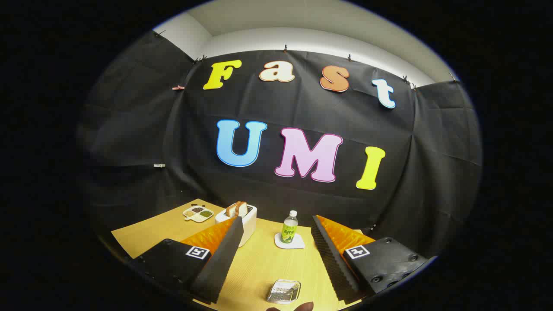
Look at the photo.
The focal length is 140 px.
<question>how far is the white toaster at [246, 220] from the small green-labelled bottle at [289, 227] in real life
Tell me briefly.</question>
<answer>Approximately 19.5 cm.</answer>
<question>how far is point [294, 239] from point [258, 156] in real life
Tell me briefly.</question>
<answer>Approximately 58.6 cm.</answer>
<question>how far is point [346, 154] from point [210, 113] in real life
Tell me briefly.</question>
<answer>Approximately 97.2 cm.</answer>
